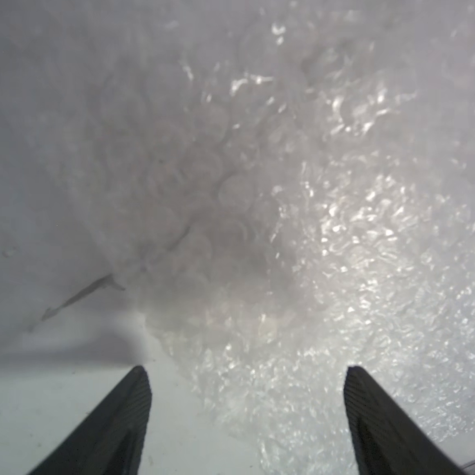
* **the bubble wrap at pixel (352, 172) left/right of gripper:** right
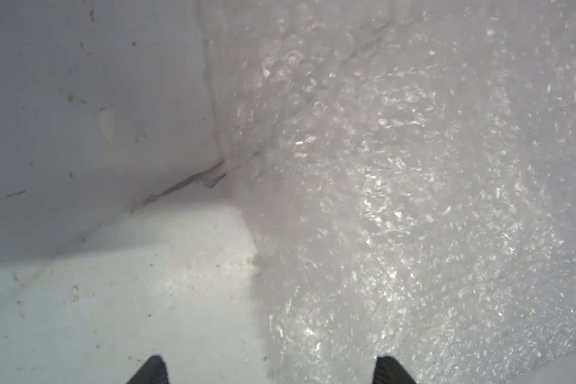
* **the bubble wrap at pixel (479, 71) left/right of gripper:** right
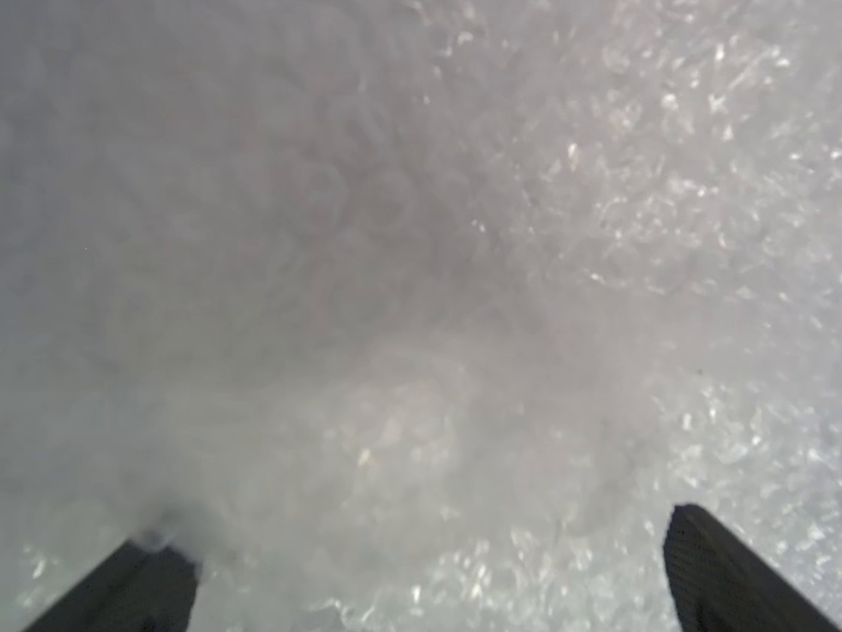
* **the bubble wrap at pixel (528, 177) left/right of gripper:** right
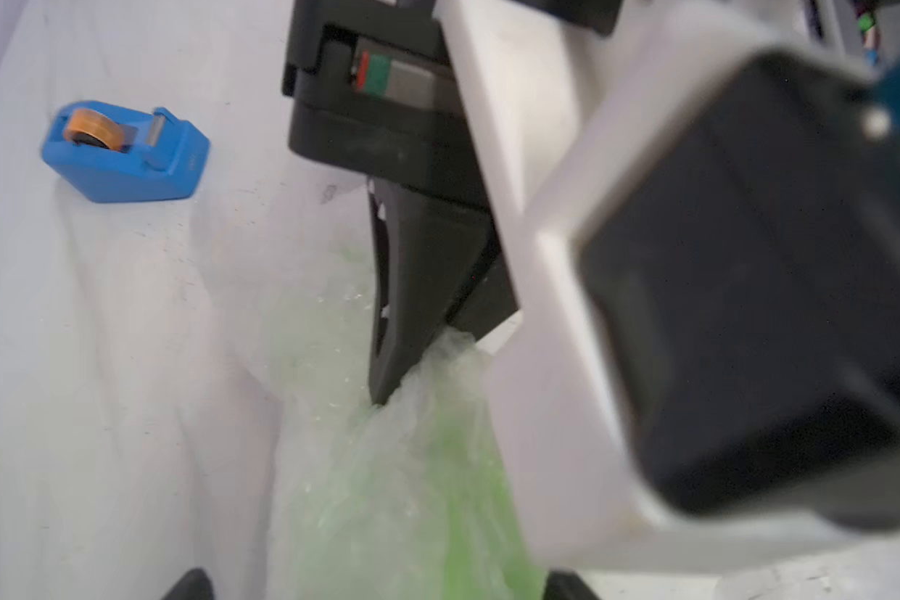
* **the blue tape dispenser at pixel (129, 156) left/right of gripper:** left
